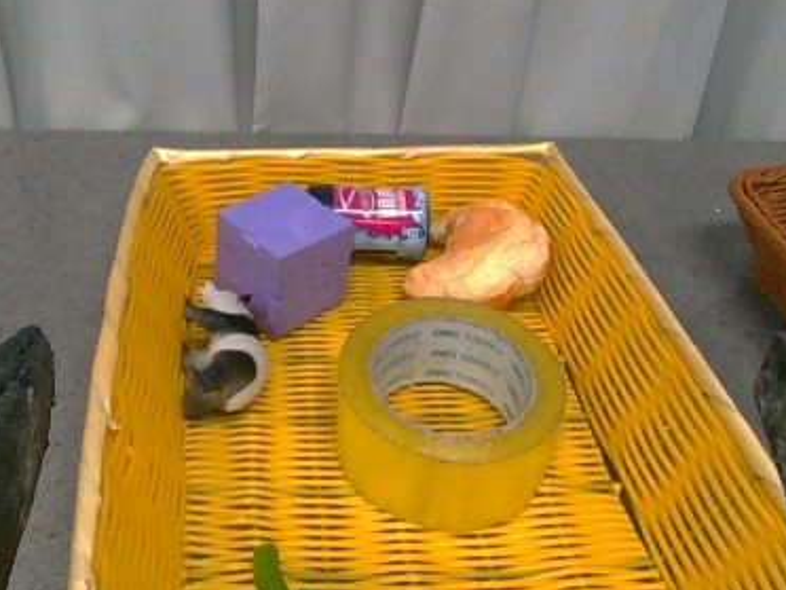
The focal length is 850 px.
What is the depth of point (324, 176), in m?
0.570
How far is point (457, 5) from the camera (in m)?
0.650
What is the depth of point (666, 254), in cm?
59.9
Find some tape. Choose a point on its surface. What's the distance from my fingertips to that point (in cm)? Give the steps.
Where the fingertips would meet: pixel (405, 358), depth ≈ 10.2 cm
Tape: pixel (436, 478), depth ≈ 37.1 cm
Ahead = object depth - fingertip depth = 37.1 - 10.2 = 26.9 cm
Right of the fingertips ≈ 4.1 cm
Down from the fingertips ≈ 10.2 cm
Total distance = √(ahead² + right² + down²) = √(26.9² + 4.1² + 10.2²) = 29.1 cm
